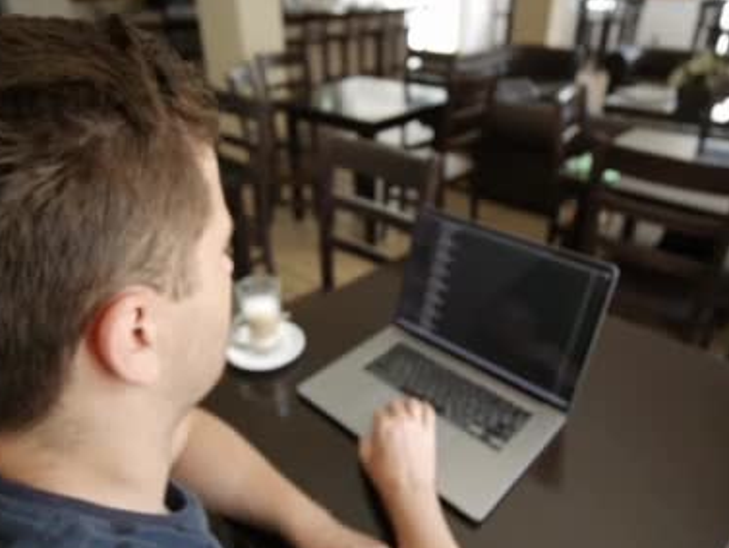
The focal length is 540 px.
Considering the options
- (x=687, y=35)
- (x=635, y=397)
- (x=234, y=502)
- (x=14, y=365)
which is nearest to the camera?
(x=14, y=365)

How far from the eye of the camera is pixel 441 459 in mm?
739

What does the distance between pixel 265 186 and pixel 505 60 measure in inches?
102

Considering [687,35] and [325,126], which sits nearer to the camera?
[325,126]

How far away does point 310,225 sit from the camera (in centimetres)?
323

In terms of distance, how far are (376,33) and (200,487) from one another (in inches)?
202

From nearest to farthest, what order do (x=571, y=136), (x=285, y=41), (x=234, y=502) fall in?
(x=234, y=502)
(x=571, y=136)
(x=285, y=41)

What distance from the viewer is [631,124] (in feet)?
8.07

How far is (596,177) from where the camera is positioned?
155 cm

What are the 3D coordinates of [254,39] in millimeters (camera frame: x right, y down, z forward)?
(-732, -1563, 3627)

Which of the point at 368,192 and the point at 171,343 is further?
the point at 368,192

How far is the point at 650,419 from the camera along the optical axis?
0.81 metres

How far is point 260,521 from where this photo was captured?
0.66 m

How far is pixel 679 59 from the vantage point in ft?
14.5

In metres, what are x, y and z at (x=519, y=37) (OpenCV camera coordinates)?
(1.37, -2.09, 4.76)

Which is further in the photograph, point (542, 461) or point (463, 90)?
point (463, 90)

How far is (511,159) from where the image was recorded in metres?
2.61

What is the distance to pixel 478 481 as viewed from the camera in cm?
71

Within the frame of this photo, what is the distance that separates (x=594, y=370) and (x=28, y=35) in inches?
35.2

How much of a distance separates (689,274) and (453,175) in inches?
59.0

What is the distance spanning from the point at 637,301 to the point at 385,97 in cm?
193

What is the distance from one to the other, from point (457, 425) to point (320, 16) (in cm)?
469

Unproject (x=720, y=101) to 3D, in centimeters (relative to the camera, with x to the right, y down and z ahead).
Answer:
(155, -75, 232)
